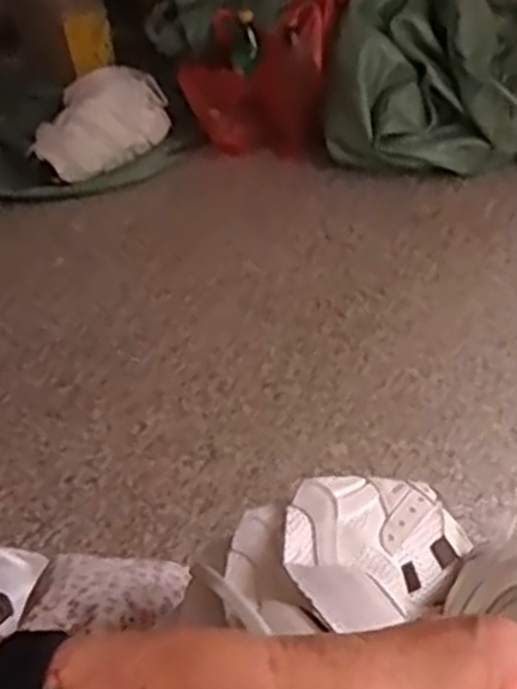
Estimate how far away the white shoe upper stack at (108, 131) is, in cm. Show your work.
Edge pixels: (32, 154), (161, 90)
Actual size ~ 28.1 cm
Size in the image = sqrt((161 - 32)**2 + (154 - 90)**2) = 144 px
Focal length ~ 860 px
Distance from the camera = focal length * actual size / size in the image = 860 * 28.1 / 144 = 167.8 cm
